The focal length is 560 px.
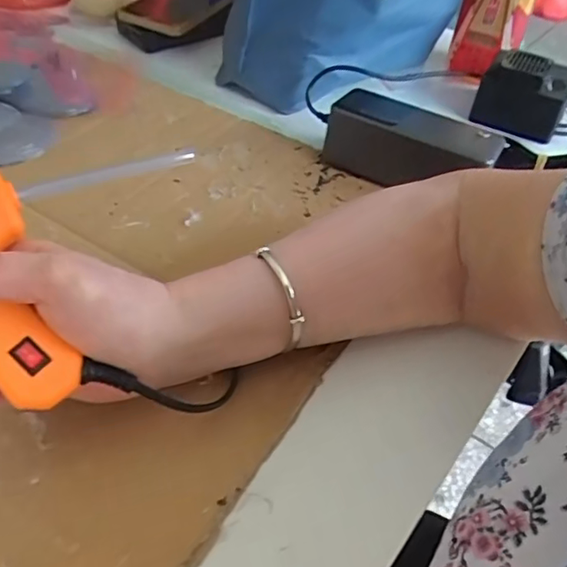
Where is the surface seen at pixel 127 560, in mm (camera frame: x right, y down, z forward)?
(-69, 122, 253)

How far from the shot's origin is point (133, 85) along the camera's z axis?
0.52m

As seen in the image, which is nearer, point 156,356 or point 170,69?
point 156,356

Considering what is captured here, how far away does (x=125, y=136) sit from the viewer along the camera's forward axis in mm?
482

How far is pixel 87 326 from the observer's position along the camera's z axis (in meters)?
0.25

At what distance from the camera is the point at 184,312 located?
27.2cm

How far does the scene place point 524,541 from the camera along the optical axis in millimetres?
227

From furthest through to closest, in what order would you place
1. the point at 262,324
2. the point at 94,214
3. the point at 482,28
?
the point at 482,28
the point at 94,214
the point at 262,324

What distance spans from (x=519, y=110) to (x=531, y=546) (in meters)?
0.39

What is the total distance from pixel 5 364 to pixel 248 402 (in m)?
0.12

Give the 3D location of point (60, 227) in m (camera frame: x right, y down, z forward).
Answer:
(-0.157, -0.039, 0.399)

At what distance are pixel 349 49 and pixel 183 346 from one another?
33.5cm

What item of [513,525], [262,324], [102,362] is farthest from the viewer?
[262,324]

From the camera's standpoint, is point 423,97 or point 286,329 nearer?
point 286,329

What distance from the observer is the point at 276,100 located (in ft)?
1.71

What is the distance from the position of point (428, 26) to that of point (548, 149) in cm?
16.3

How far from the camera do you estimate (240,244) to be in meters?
0.40

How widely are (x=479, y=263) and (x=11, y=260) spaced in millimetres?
237

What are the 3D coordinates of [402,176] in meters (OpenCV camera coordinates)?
(0.093, -0.084, 0.439)

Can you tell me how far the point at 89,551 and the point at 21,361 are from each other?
0.09 meters

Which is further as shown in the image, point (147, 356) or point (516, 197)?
point (516, 197)

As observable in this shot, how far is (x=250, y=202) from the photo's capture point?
1.399 ft

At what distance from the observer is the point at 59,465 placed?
0.28 meters
